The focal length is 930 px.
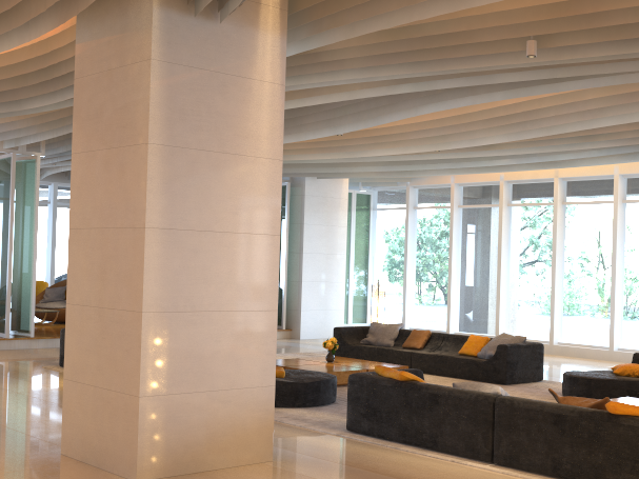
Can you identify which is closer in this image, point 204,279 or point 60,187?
point 204,279

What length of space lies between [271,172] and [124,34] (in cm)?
155

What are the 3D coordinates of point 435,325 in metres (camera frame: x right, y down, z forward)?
(2.60, 1.94, 20.80)

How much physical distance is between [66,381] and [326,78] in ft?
12.8

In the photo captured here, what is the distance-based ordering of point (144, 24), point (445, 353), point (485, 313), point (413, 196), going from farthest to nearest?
point (413, 196) → point (485, 313) → point (445, 353) → point (144, 24)

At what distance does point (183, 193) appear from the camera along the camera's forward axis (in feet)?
23.7

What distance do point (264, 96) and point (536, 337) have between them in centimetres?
1235

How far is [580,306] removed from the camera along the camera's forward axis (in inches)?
703

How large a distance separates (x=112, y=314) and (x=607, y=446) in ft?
12.8

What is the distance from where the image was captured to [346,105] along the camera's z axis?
41.3 ft

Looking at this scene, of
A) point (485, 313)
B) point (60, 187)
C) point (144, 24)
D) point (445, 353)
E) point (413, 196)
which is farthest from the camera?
point (60, 187)

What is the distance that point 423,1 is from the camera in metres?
6.96

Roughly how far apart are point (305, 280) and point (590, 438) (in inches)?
535

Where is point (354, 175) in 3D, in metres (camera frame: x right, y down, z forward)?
(0.73, -1.35, 19.61)

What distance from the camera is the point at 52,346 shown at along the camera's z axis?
17.0 meters

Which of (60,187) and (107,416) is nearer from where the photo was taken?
(107,416)

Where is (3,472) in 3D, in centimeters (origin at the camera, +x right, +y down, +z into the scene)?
(-238, 176, 724)

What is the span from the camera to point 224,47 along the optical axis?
747 centimetres

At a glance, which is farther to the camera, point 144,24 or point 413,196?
point 413,196

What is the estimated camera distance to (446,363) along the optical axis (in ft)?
45.3

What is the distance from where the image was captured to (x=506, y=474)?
7.39 metres

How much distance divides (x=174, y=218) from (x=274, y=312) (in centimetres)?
121

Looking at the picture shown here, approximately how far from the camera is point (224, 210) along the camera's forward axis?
747 cm
